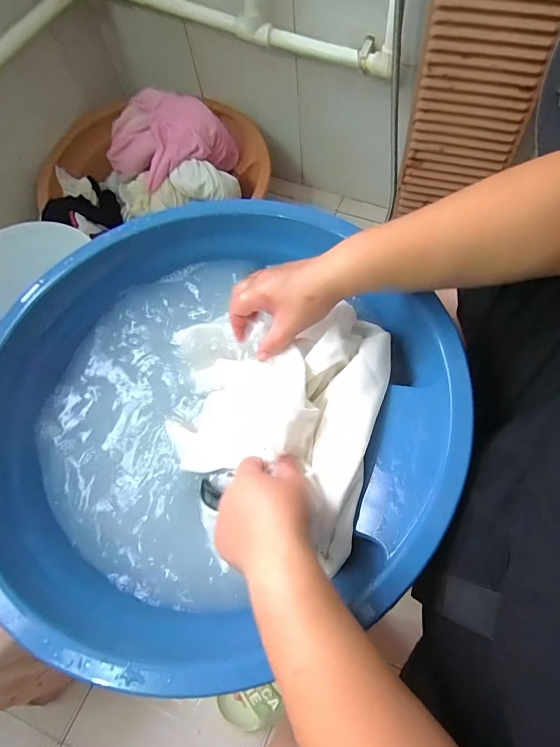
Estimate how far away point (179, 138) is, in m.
0.764
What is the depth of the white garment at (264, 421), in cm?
40.6
